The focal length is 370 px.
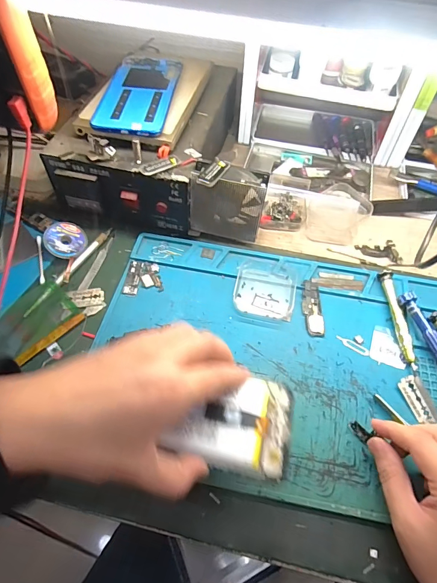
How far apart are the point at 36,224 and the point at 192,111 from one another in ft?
0.759

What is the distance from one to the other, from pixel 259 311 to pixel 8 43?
0.997ft

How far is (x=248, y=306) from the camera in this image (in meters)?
0.387

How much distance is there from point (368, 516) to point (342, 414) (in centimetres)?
7.8

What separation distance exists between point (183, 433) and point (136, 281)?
7.63 inches

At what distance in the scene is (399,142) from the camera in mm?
503

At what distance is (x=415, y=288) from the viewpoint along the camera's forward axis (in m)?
0.407

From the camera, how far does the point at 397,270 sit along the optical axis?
43.0cm

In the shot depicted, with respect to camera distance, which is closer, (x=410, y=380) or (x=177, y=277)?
(x=410, y=380)

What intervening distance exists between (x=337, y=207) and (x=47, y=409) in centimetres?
40.9

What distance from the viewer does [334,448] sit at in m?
0.313

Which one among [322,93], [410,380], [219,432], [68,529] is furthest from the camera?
[68,529]

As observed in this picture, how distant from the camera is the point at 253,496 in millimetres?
289

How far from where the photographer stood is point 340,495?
291 mm

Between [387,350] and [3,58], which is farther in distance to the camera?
[387,350]

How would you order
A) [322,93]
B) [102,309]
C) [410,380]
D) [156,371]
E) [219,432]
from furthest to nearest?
[322,93] > [102,309] > [410,380] > [219,432] > [156,371]

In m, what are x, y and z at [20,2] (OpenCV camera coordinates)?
(-0.143, -0.208, 0.265)

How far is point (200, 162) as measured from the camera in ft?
1.291

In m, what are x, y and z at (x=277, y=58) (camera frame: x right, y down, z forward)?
(0.076, -0.299, 0.473)

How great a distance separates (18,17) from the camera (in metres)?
0.266

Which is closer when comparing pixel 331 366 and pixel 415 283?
pixel 331 366

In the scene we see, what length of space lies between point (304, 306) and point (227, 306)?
0.082 metres

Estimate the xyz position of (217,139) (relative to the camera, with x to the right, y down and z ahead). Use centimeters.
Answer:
(-0.1, -20.8, 50.2)
